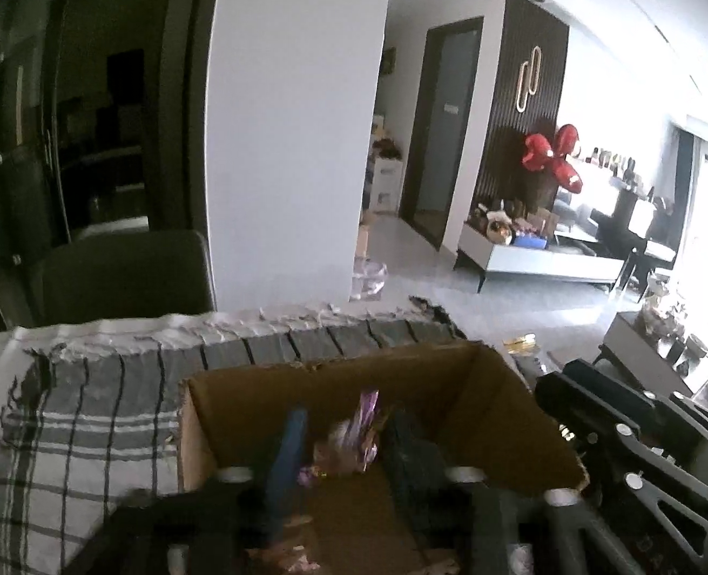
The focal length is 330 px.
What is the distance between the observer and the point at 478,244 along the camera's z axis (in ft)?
7.170

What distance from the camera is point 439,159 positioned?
2.803 m

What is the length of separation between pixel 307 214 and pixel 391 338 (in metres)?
0.874

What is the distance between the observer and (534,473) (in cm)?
19.0

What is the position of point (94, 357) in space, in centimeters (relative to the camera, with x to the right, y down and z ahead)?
(-37.5, 8.8, 36.3)

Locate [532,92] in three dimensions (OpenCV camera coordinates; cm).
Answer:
(125.4, -143.1, 181.8)

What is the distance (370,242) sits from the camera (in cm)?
274.1

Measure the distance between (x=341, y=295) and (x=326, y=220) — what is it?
1.215ft

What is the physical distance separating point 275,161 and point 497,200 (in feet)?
5.845

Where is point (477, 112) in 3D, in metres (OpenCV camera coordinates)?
(0.904, -1.325, 2.100)

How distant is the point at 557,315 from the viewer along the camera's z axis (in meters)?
2.152

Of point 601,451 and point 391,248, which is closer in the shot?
point 601,451

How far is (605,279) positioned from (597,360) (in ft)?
5.298

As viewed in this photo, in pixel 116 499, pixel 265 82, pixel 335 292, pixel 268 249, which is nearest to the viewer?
pixel 116 499

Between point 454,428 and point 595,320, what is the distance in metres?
2.718

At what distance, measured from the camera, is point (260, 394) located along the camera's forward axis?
8.21 inches

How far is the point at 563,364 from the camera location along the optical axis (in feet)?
5.401

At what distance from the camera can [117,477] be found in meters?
0.233

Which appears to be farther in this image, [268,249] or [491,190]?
[491,190]

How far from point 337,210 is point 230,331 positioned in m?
0.907

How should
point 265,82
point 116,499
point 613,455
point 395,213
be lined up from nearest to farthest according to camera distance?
1. point 613,455
2. point 116,499
3. point 265,82
4. point 395,213

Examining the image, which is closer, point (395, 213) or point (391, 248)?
point (391, 248)

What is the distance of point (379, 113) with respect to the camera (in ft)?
12.029
